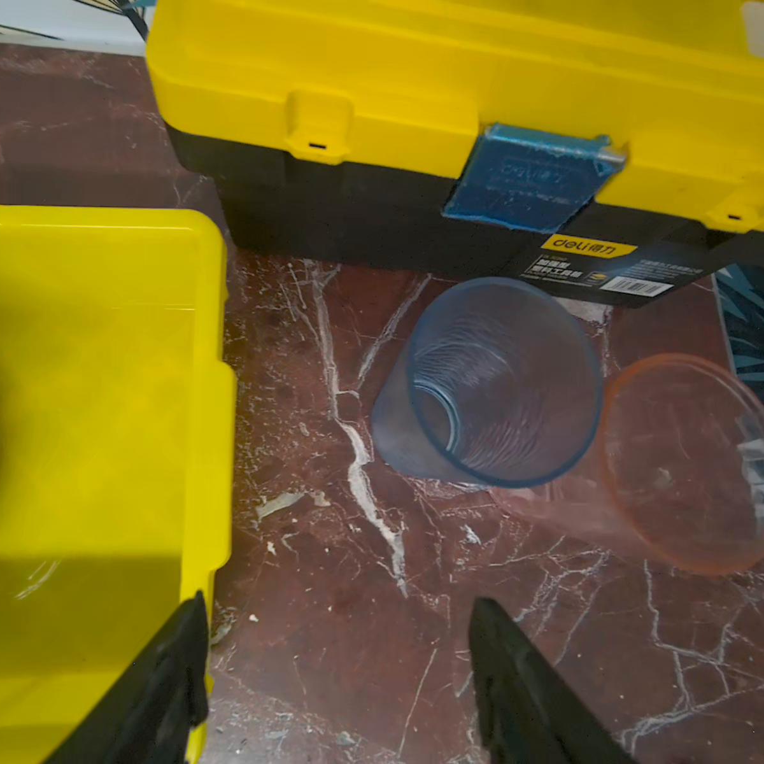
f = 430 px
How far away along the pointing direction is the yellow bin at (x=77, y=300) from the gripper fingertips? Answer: That'd be 8.7 inches.
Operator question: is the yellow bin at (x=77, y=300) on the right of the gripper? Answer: Nope.
